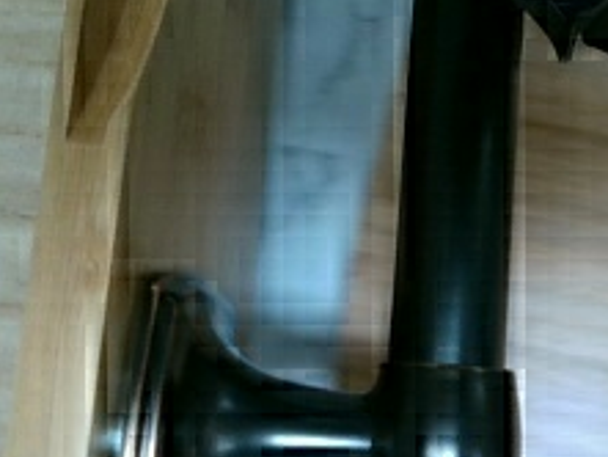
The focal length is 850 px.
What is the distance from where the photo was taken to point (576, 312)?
207 millimetres

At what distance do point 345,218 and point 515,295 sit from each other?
0.051 m

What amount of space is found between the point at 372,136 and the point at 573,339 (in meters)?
0.076

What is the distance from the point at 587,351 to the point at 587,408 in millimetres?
14

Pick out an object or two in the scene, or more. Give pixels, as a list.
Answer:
- handle [455,185]

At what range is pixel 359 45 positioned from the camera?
236 millimetres

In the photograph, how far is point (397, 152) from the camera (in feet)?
0.756

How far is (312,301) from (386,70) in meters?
0.067

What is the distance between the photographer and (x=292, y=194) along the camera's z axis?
0.234 m

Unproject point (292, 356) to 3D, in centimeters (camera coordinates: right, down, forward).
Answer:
(-0.3, 3.3, 22.5)

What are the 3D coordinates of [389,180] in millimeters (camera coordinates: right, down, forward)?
(23, -13, 230)

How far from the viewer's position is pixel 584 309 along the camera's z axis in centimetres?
20.6

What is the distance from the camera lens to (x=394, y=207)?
0.228m

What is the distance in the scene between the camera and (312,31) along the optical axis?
0.239 meters

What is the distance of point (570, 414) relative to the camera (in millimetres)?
204
